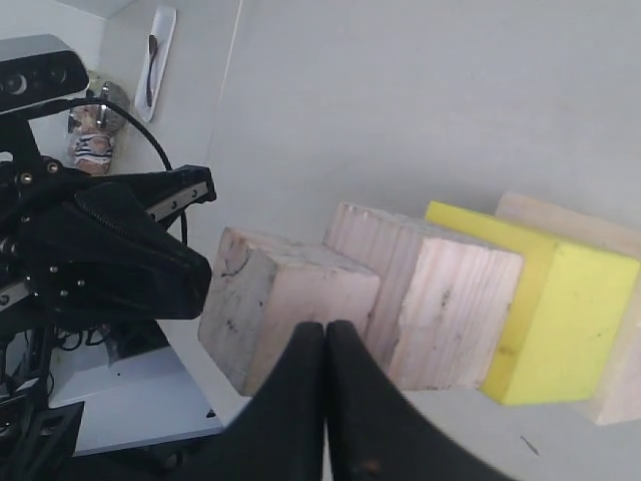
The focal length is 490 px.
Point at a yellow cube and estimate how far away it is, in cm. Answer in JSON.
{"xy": [575, 286], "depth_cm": 17.2}
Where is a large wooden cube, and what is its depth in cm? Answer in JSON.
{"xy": [274, 283], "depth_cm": 13.5}
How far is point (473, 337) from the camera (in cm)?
16.4
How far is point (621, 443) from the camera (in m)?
0.261
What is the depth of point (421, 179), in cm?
40.9
